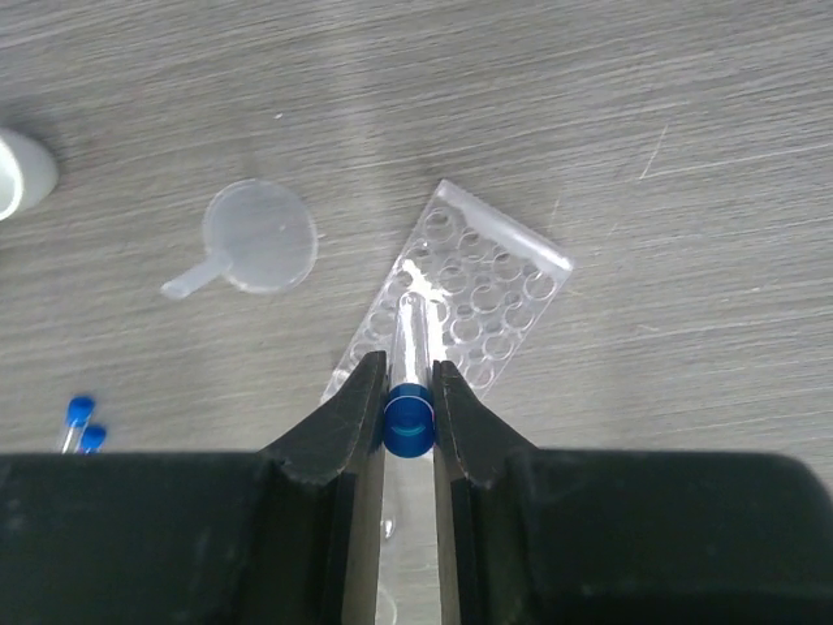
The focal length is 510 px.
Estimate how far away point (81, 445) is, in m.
0.32
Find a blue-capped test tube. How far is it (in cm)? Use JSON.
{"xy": [409, 410], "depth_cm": 11.7}
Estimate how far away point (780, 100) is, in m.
0.25
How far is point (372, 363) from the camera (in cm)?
13.7
